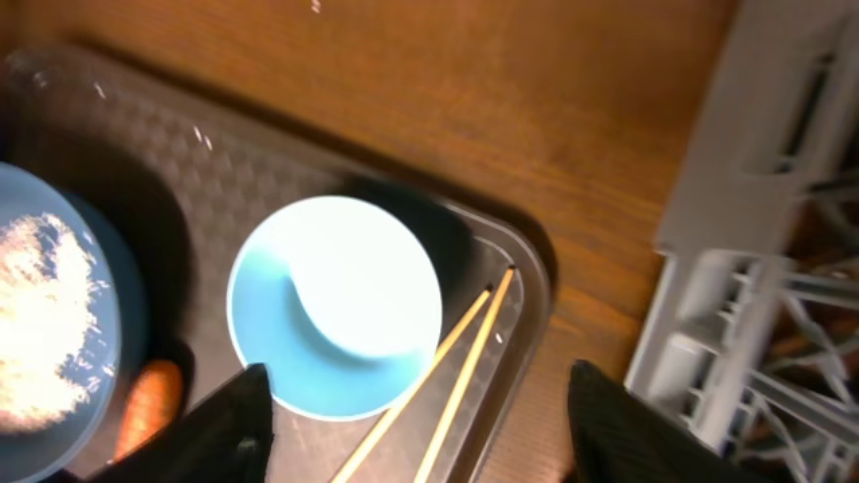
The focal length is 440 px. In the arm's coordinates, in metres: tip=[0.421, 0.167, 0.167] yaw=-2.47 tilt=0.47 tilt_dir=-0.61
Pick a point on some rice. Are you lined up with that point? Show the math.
Rice: at (48, 287)
Spot straight below the gripper: (467, 303)
Error right in the picture ~ -0.294 m
Error up in the picture ~ 0.004 m
Picture right, in the arm's axes = (cos(yaw), sin(yaw)) = (cos(-2.47), sin(-2.47)) = (-0.783, -0.622)
Picture up, in the arm's axes = (-sin(yaw), cos(yaw)) = (0.622, -0.783)
Move = error right * picture right + error up * picture up = -0.294 * (-0.783, -0.622) + 0.004 * (0.622, -0.783) = (0.233, 0.180) m
Goal = tip + move = (0.421, 0.167) + (0.233, 0.180) = (0.654, 0.347) m
Length of the move = sqrt(0.233**2 + 0.180**2) = 0.294 m
Lined up (within 0.02 m)? 0.294 >= 0.02, so no
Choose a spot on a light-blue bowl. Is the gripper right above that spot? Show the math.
Light-blue bowl: at (36, 454)
Spot straight below the gripper: (467, 303)
Error right in the picture ~ -0.284 m
Error up in the picture ~ -0.105 m
Picture right, in the arm's axes = (cos(yaw), sin(yaw)) = (cos(-2.47), sin(-2.47)) = (-0.783, -0.622)
Picture up, in the arm's axes = (-sin(yaw), cos(yaw)) = (0.622, -0.783)
Move = error right * picture right + error up * picture up = -0.284 * (-0.783, -0.622) + (-0.105) * (0.622, -0.783) = (0.157, 0.259) m
Goal = tip + move = (0.421, 0.167) + (0.157, 0.259) = (0.578, 0.426) m
Length of the move = sqrt(0.157**2 + 0.259**2) = 0.303 m
Lined up (within 0.02 m)? 0.303 >= 0.02, so no
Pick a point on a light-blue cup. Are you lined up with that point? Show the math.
Light-blue cup: at (336, 384)
Spot straight below the gripper: (467, 303)
Error right in the picture ~ -0.076 m
Error up in the picture ~ -0.048 m
Picture right, in the arm's axes = (cos(yaw), sin(yaw)) = (cos(-2.47), sin(-2.47)) = (-0.783, -0.622)
Picture up, in the arm's axes = (-sin(yaw), cos(yaw)) = (0.622, -0.783)
Move = error right * picture right + error up * picture up = -0.076 * (-0.783, -0.622) + (-0.048) * (0.622, -0.783) = (0.030, 0.085) m
Goal = tip + move = (0.421, 0.167) + (0.030, 0.085) = (0.451, 0.252) m
Length of the move = sqrt(0.030**2 + 0.085**2) = 0.090 m
Lined up (within 0.02 m)? 0.090 >= 0.02, so no
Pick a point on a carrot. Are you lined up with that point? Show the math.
Carrot: at (156, 391)
Spot straight below the gripper: (467, 303)
Error right in the picture ~ -0.196 m
Error up in the picture ~ -0.059 m
Picture right, in the arm's axes = (cos(yaw), sin(yaw)) = (cos(-2.47), sin(-2.47)) = (-0.783, -0.622)
Picture up, in the arm's axes = (-sin(yaw), cos(yaw)) = (0.622, -0.783)
Move = error right * picture right + error up * picture up = -0.196 * (-0.783, -0.622) + (-0.059) * (0.622, -0.783) = (0.117, 0.168) m
Goal = tip + move = (0.421, 0.167) + (0.117, 0.168) = (0.538, 0.335) m
Length of the move = sqrt(0.117**2 + 0.168**2) = 0.205 m
Lined up (within 0.02 m)? 0.205 >= 0.02, so no
